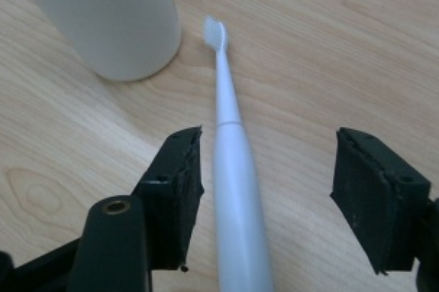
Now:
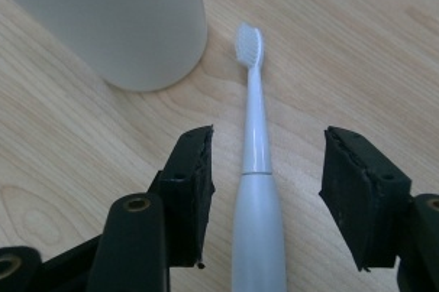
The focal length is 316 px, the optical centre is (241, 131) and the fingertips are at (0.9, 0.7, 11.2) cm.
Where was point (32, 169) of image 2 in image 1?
[36, 153]
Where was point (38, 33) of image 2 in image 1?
[41, 49]
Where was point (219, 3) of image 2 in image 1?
[190, 13]
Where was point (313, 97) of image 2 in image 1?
[273, 71]
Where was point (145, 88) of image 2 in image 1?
[131, 78]
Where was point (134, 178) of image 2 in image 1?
[126, 151]
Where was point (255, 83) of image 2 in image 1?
[222, 61]
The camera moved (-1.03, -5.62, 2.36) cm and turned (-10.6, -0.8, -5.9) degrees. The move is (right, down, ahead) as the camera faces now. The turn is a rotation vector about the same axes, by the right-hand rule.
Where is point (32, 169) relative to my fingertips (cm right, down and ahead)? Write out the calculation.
In image 1: (36, 153)
Lens distortion: small
Corrected for the turn = (36, 153) rotated by (10.6, 0.8, 5.9) degrees = (42, 73)
Disparity in y = 73 - 169 = -96 px
Pixels from centre = 73 - 131 = -58 px
Depth = (focal length * move down - pixels from centre * move ahead) / disparity = (316 * (-5.62) - (-58) * 2.36) / (-96) = (-1775.92 - (-136.88)) / (-96) = -1639.04 / (-96) = 17.1 cm
Right of the camera = (x - centre x) * depth / focal length = (32 - 241) * 17.1 / 316 = -11.3 cm
Down from the camera = (y - centre y) * depth / focal length = (169 - 131) * 17.1 / 316 = 2.1 cm
Offset = (right, down, depth) - fingertips = (-11.3, 2.1, 17.1) - (0.9, 0.7, 11.2) = (-12.2, 1.4, 5.9) cm
Between the fingers? no
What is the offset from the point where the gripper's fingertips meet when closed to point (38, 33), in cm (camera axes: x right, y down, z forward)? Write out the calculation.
In image 1: (41, 49)
Lens distortion: small
Corrected for the turn = (41, 49) rotated by (10.6, 0.8, 5.9) degrees = (46, -38)
Disparity in y = -38 - 33 = -71 px
Pixels from centre = -38 - 131 = -169 px
Depth = (focal length * move down - pixels from centre * move ahead) / disparity = (316 * (-5.62) - (-169) * 2.36) / (-71) = (-1775.92 - (-398.84)) / (-71) = -1377.08 / (-71) = 19.4 cm
Right of the camera = (x - centre x) * depth / focal length = (38 - 241) * 19.4 / 316 = -12.5 cm
Down from the camera = (y - centre y) * depth / focal length = (33 - 131) * 19.4 / 316 = -6.0 cm
Offset = (right, down, depth) - fingertips = (-12.5, -6.0, 19.4) - (0.9, 0.7, 11.2) = (-13.4, -6.7, 8.2) cm
Between the fingers? no
